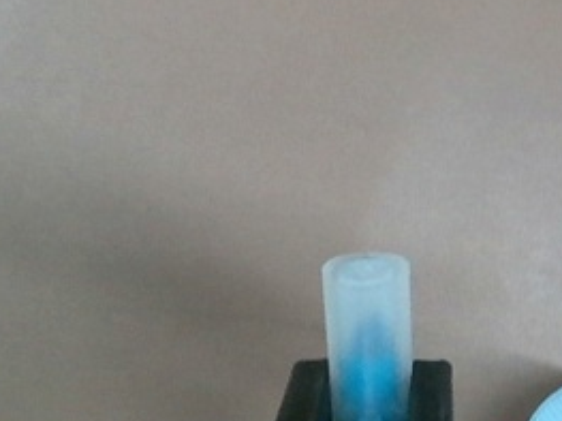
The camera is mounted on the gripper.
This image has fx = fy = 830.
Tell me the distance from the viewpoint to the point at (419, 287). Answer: 15.6 inches
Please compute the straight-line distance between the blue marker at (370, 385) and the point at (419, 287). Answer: 9.9 inches
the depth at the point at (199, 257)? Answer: 16.4 inches
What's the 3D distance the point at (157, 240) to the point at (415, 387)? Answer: 11.1 inches
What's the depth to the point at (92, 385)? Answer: 16.5 inches
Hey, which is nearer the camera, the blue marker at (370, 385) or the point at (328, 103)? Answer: The blue marker at (370, 385)
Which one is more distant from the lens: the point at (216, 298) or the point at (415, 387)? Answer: The point at (216, 298)
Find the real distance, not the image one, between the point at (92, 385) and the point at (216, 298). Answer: 2.7 inches
